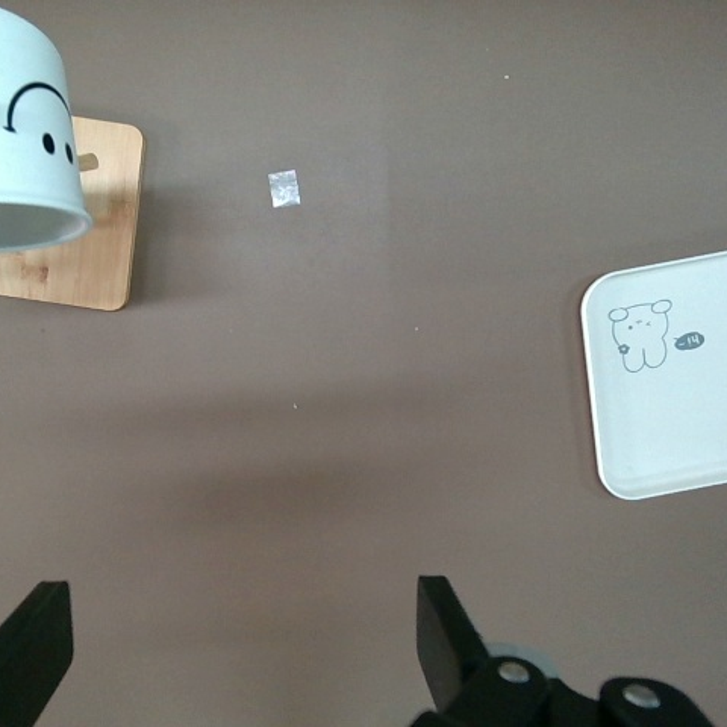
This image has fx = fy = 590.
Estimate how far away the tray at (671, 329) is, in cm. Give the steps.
Actual span ≈ 21.8 cm
Edges: (670, 262), (694, 488)
Apparent span = sqrt((694 - 670)^2 + (488 - 262)^2) = 227 px
Distance = focal length * actual span / apparent span = 590 * 21.8 / 227 = 56.7 cm
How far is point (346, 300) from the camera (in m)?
0.53
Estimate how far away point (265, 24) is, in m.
0.50
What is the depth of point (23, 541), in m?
0.56
